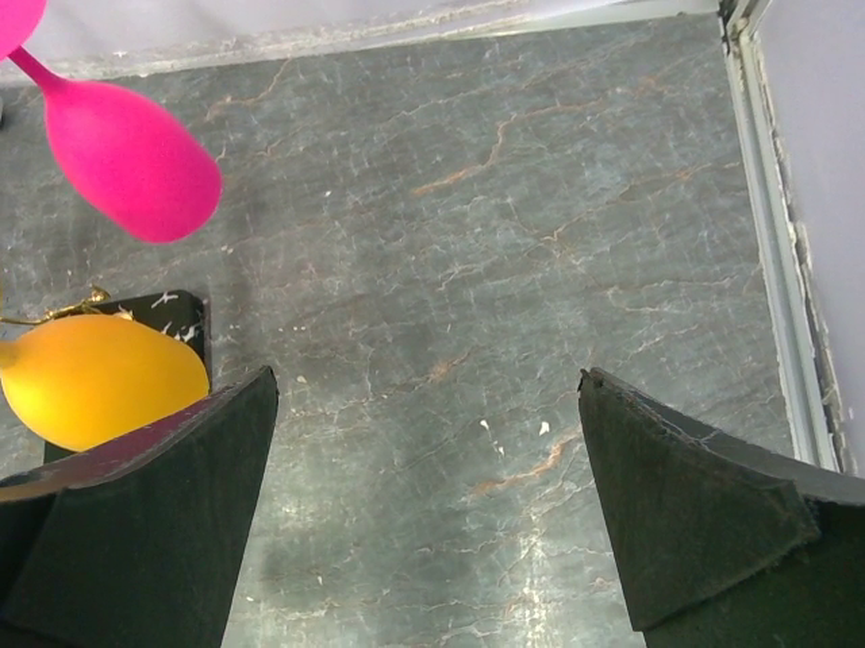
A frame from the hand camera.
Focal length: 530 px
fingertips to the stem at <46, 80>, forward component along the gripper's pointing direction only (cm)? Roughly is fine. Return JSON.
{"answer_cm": 19}
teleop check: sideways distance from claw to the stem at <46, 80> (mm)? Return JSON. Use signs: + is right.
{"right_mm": -198}
